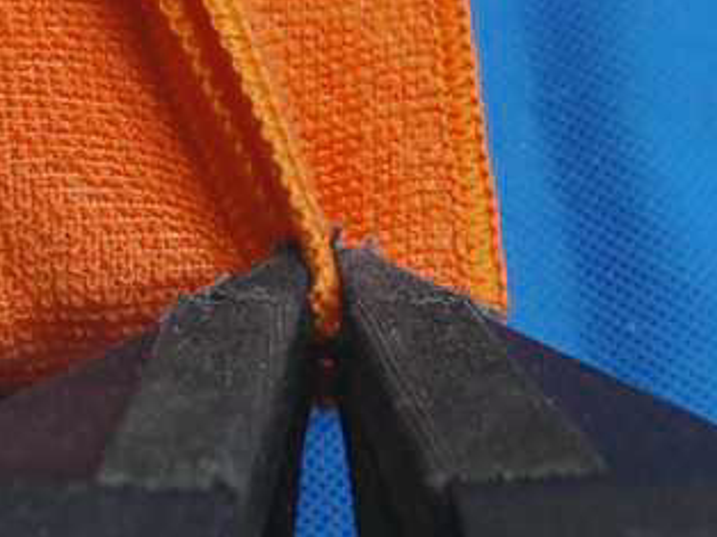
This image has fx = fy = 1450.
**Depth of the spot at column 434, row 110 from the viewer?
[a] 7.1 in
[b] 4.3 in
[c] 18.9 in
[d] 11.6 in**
a

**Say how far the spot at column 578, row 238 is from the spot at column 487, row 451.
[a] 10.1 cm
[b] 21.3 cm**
a

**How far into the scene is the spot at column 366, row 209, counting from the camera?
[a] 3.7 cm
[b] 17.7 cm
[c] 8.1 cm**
b

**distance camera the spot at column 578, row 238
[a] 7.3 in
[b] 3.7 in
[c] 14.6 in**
a

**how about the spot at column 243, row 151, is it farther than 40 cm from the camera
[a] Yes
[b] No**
b

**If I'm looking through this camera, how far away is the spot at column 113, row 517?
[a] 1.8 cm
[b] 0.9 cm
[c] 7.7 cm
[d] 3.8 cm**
c

